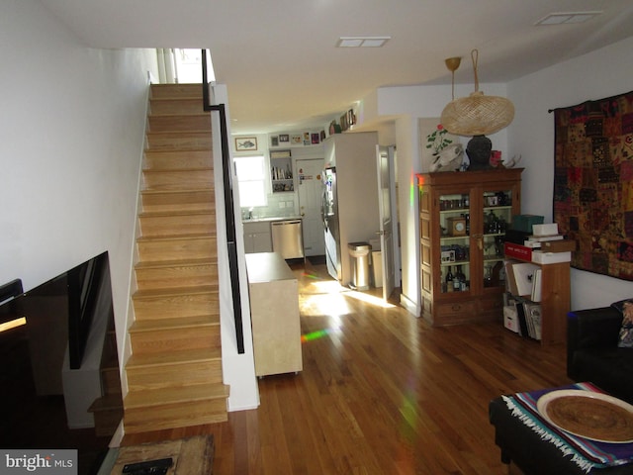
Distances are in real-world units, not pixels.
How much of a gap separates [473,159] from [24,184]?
12.8 ft

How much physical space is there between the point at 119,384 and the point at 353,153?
497 cm

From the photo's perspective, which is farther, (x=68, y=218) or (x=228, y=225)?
(x=228, y=225)

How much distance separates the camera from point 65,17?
2.32m

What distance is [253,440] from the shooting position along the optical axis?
9.11ft

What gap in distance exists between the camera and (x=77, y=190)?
245cm

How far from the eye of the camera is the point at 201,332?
10.7 ft

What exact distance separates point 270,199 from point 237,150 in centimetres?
115

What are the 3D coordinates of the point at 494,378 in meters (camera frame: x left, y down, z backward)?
(-1.37, 1.09, -3.36)

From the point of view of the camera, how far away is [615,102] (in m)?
3.41

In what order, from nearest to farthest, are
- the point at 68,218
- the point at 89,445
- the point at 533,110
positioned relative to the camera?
the point at 89,445
the point at 68,218
the point at 533,110

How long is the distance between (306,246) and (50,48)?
22.3ft

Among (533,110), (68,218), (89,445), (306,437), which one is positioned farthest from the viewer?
(533,110)

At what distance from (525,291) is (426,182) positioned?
1.41 metres

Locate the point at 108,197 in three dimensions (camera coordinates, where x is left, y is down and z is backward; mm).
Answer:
(1436, -276, -3006)

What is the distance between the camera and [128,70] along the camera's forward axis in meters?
3.90

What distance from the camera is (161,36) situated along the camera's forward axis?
262cm

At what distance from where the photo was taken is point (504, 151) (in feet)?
16.2

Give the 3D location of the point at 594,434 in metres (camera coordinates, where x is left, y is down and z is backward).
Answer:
(-1.25, 0.89, -1.96)

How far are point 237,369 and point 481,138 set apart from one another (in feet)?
10.6

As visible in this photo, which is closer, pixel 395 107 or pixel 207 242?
pixel 207 242

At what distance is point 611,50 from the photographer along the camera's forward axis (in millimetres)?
3428

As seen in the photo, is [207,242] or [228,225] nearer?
[228,225]
